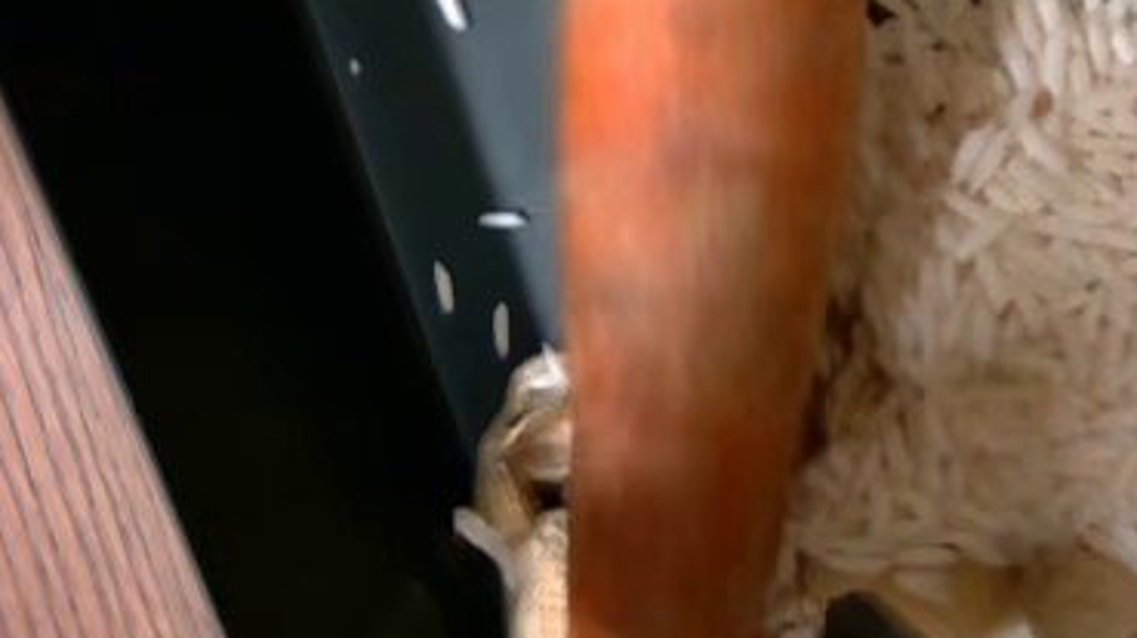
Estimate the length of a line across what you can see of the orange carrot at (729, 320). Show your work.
Physical size ≈ 2.5 cm
Opposite edges: (562, 320), (821, 320)
Size in pixels = 821 - 562 = 259 px
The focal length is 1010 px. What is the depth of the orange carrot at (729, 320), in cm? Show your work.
Distance from the camera = focal length · physical size / size in pixels = 1010 · 2.5 / 259 = 9.7 cm
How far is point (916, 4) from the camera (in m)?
0.104
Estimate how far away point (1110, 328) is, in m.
0.101
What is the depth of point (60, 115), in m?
0.103
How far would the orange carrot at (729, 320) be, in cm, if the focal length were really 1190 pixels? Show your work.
Distance from the camera = focal length · physical size / size in pixels = 1190 · 2.5 / 259 = 11.5 cm
